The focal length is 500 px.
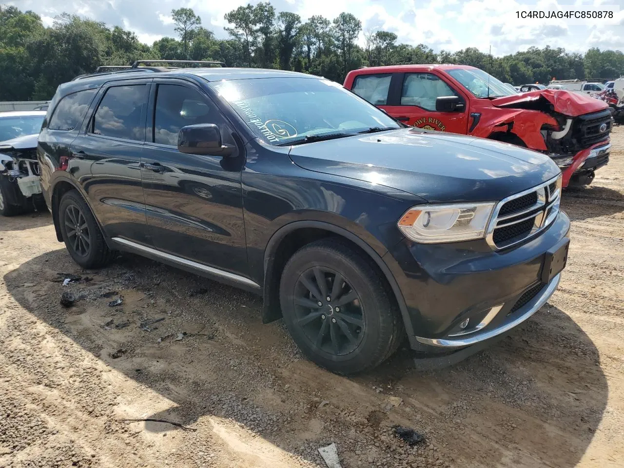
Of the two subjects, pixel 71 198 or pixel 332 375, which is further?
pixel 71 198

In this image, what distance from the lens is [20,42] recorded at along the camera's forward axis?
66.0m

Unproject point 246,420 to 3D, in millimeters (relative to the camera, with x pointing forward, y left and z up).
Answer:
(2748, 360, -1028)

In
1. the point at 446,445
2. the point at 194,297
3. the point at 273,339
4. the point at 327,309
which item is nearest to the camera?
the point at 446,445

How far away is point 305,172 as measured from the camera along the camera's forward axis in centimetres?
293

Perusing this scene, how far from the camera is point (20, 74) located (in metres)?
56.1

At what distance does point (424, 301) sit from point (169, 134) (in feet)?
7.81

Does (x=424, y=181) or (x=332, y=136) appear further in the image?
(x=332, y=136)

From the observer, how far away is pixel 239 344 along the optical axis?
3582 millimetres

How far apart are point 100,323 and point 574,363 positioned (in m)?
3.45

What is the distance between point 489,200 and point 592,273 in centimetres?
256

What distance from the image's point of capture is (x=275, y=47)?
73.2m

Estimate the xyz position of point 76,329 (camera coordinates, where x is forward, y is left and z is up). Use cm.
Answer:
(393, 185, -75)

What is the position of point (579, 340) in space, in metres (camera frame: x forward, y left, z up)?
(3.37, -1.81, -0.71)

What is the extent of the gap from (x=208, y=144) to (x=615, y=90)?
86.2 feet

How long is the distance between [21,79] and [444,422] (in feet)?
213

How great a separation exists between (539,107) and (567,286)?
12.1 feet

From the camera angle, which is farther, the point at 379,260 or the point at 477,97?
the point at 477,97

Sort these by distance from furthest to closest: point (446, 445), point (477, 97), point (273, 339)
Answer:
1. point (477, 97)
2. point (273, 339)
3. point (446, 445)

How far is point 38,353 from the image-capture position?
358 centimetres

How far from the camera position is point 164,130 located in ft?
12.7

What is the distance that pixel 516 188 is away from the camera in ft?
8.76

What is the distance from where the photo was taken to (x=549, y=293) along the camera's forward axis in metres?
3.04
